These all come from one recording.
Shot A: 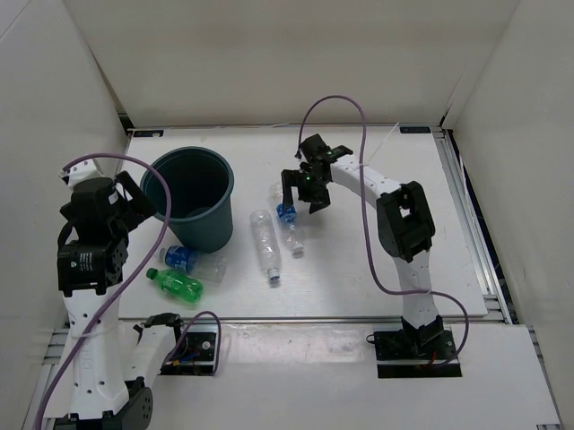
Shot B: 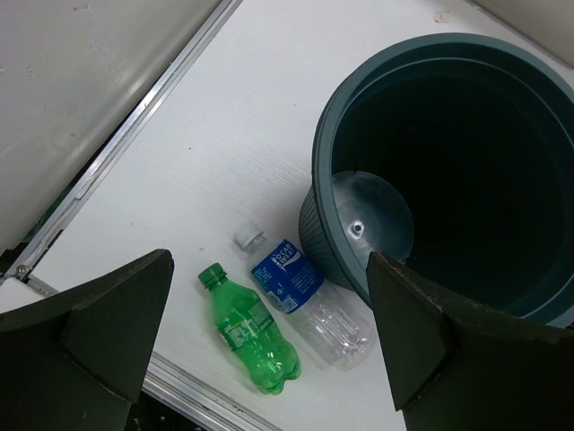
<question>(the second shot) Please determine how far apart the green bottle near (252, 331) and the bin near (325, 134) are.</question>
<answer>They're about 24.4 cm apart.</answer>
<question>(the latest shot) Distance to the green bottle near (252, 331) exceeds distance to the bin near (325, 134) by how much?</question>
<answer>15.4 cm more distance.</answer>
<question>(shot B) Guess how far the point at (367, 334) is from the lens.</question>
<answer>Looks like 46.1 cm.</answer>
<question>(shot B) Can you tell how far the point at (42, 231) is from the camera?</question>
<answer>43.3 cm, roughly.</answer>
